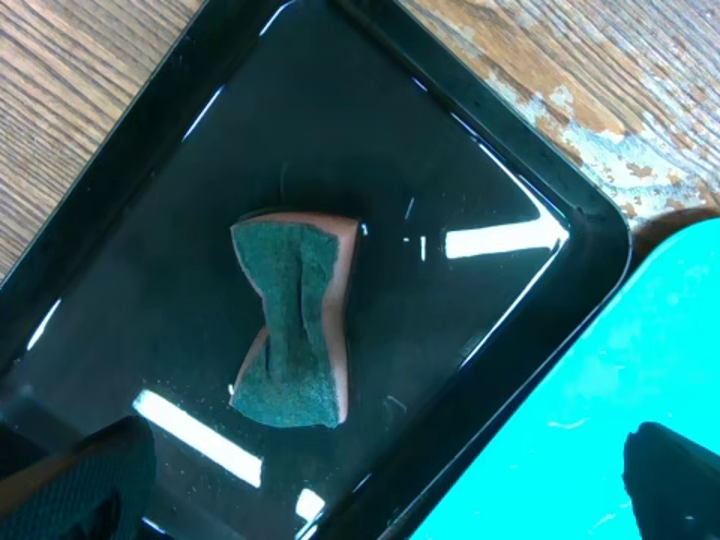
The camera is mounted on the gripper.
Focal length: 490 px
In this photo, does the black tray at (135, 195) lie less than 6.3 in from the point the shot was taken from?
no
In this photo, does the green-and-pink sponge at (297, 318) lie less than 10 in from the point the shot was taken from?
yes
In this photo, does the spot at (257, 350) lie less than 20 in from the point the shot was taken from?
yes
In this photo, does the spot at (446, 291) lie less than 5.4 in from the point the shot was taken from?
no
